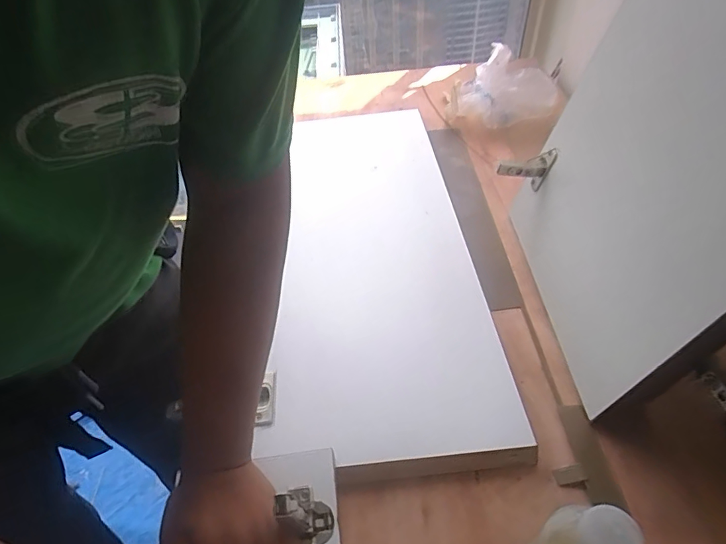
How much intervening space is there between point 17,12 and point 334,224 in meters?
0.606

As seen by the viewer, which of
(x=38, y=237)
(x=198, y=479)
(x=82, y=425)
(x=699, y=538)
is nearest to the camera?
(x=38, y=237)

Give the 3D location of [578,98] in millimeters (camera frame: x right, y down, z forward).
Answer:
(264, -212, 569)

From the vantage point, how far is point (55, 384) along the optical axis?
1.536 feet

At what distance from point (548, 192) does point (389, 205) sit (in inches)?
9.65

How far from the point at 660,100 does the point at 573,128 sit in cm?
16.7

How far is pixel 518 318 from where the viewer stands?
1.927 feet

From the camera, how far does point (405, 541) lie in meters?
0.426

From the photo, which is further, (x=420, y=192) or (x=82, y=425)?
(x=420, y=192)

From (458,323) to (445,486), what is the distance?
20.7 centimetres

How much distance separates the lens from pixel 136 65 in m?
0.220

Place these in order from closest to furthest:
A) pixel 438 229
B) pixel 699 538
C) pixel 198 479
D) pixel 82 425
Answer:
pixel 198 479, pixel 699 538, pixel 82 425, pixel 438 229

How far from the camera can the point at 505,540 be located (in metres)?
0.423

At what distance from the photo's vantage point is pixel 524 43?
1245 millimetres

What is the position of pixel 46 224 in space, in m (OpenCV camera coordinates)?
(-0.182, -0.028, 0.262)

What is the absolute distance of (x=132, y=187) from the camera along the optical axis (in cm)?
31.2

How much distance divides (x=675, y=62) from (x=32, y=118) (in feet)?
1.534

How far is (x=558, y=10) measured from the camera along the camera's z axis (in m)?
1.119

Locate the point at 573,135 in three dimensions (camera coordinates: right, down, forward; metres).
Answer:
(0.258, -0.168, 0.569)

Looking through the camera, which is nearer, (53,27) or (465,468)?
(53,27)

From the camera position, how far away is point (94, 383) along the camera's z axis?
1.643 ft

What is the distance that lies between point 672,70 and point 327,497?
0.480 m

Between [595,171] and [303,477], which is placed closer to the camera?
[303,477]
